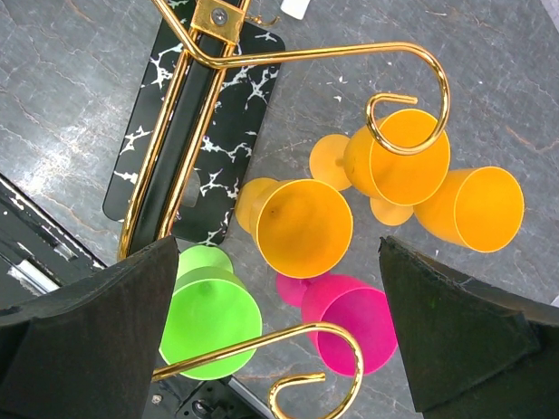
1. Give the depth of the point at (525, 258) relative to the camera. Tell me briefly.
Depth: 22.2 in.
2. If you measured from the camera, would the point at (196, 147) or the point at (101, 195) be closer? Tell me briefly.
That's the point at (196, 147).
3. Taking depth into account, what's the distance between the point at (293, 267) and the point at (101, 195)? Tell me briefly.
I'd say 9.6 in.
